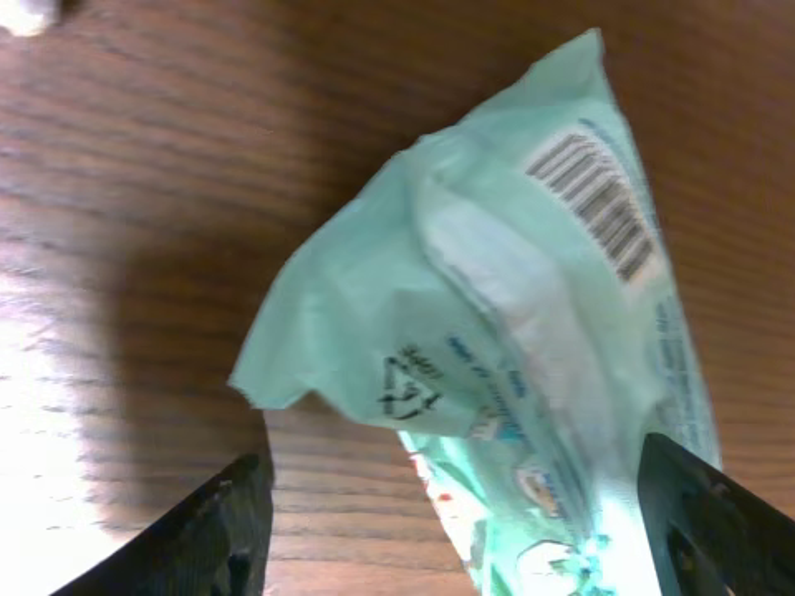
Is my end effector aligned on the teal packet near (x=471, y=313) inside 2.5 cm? no
